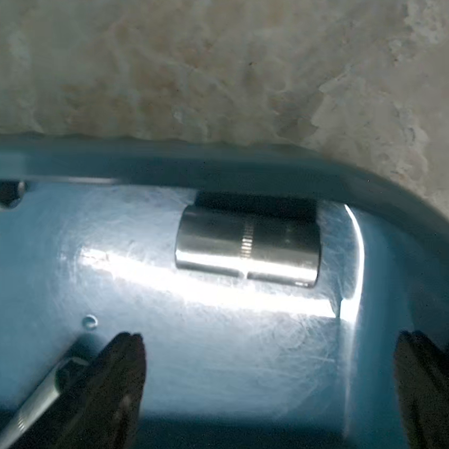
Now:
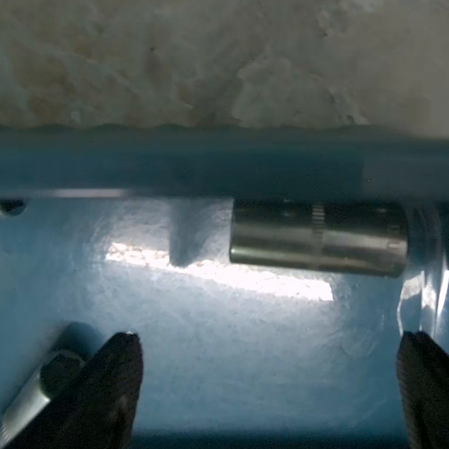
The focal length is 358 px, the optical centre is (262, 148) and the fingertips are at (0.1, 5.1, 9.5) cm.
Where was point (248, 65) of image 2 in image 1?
[329, 82]
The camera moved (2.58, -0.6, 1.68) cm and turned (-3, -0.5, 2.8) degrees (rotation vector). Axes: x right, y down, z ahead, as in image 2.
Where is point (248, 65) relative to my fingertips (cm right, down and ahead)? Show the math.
Same point in image 1: (329, 82)
Lens distortion: small
With the camera's turn undone = (329, 82) rotated by (3, 0.5, -2.8) degrees = (329, 59)
Shift in x = 329 − 248 = 81 px
Pixels from centre = 329 − 262 = 67 px
Depth = (focal length × move right − pixels from centre × move ahead) ÷ shift = (358 × 2.58 − 67 × 1.68) ÷ 81 = (923.64 − 112.56) ÷ 81 = 811.08 ÷ 81 = 10.0 cm
Right of the camera = (x − centre x) × depth ÷ focal length = (248 − 262) × 10.0 ÷ 358 = -0.4 cm
Down from the camera = (y − centre y) × depth ÷ focal length = (65 − 148) × 10.0 ÷ 358 = -2.3 cm
Offset = (right, down, depth) − fingertips = (-0.4, -2.3, 10.0) − (0.1, 5.1, 9.5) = (-0.5, -7.4, 0.5) cm
Would the fingertips close on that exact spot? no
